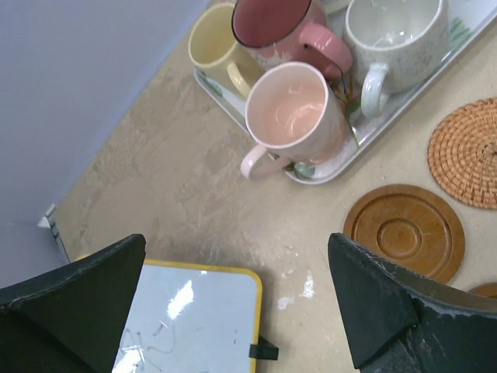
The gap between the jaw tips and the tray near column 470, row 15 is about 0.350 metres.
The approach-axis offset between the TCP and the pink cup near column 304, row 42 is 0.200 metres.
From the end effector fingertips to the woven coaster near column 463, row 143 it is 0.267 metres.
